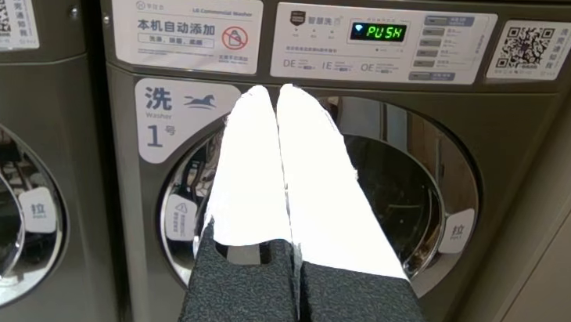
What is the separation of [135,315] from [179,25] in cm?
65.3

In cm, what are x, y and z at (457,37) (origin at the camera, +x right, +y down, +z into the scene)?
(21.0, -15.4, 64.5)

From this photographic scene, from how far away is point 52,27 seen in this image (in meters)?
0.62

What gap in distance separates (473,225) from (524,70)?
29.2 centimetres

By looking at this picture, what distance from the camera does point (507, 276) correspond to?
101.4cm

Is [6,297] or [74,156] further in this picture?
[6,297]

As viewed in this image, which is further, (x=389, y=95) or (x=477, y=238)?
(x=477, y=238)

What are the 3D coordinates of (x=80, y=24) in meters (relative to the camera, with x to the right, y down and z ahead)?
(-0.272, -0.180, 0.642)

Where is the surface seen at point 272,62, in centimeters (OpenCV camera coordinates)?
(-1.8, -12.6, 64.3)

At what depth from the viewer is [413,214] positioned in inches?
33.89

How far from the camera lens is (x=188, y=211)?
2.640ft

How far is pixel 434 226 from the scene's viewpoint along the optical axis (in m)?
0.88

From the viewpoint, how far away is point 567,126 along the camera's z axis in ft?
2.71

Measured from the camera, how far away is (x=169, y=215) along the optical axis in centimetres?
81.1

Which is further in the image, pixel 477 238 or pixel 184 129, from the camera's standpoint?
pixel 477 238

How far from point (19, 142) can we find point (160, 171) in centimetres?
21.4

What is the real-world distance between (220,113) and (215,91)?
1.33 inches

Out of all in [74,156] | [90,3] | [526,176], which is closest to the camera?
[90,3]

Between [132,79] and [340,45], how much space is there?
27.3 centimetres

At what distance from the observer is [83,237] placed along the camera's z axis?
87.2 cm

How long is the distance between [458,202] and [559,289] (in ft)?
0.99

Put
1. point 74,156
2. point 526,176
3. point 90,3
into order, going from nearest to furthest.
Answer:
point 90,3, point 74,156, point 526,176

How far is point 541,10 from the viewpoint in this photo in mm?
640
